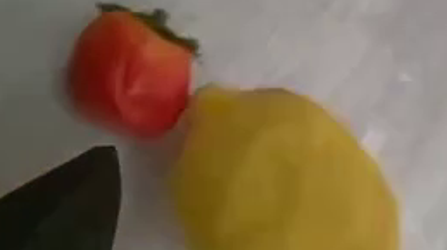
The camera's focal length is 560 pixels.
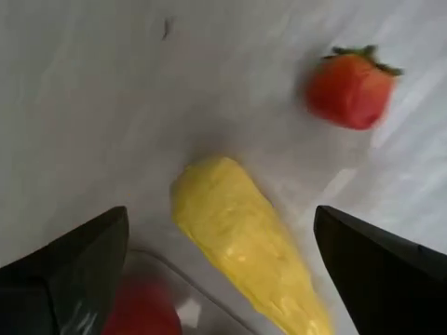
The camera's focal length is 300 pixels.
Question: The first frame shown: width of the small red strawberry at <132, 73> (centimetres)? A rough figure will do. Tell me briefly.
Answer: Edge to edge, the small red strawberry at <132, 73> spans 3 centimeters.

